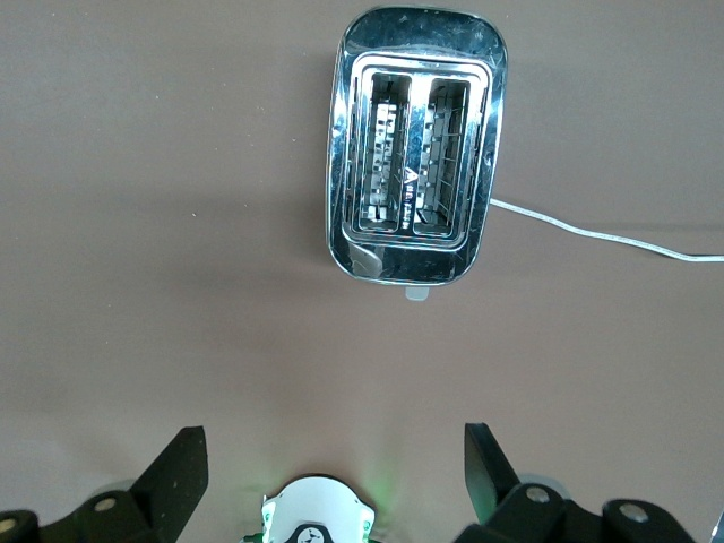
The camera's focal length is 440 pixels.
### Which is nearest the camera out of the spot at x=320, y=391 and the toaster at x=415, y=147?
The toaster at x=415, y=147.

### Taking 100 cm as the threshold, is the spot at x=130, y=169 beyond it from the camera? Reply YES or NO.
NO.

